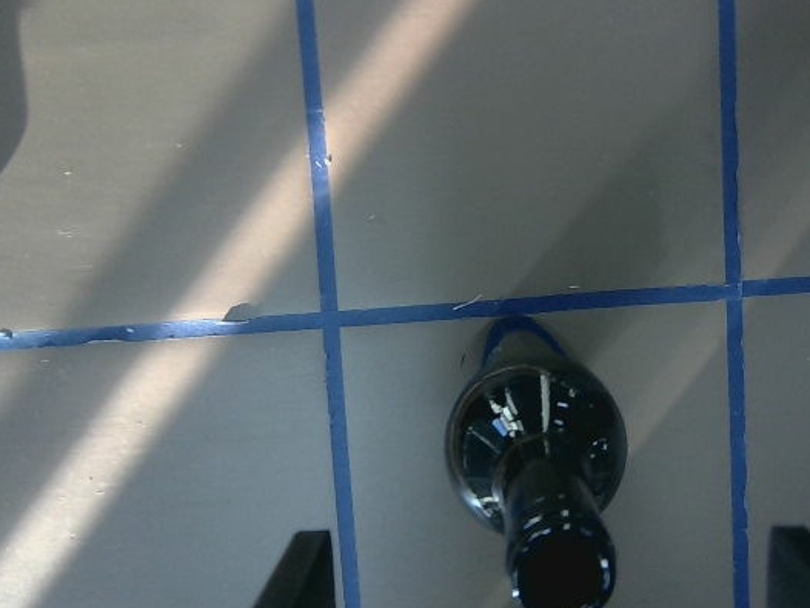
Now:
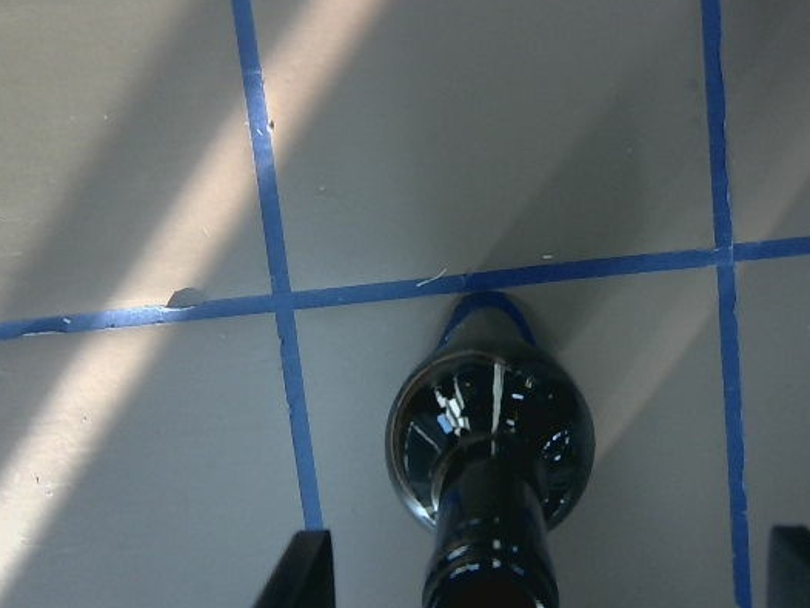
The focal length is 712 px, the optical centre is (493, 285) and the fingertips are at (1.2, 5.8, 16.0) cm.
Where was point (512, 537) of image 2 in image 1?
[577, 508]
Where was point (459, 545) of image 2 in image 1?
[532, 516]
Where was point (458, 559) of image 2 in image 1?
[533, 526]
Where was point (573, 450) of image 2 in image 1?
[609, 454]
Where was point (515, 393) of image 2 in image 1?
[560, 401]
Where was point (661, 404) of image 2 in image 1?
[672, 425]
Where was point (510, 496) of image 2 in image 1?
[569, 482]
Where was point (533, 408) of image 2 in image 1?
[577, 415]
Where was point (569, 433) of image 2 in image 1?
[606, 440]
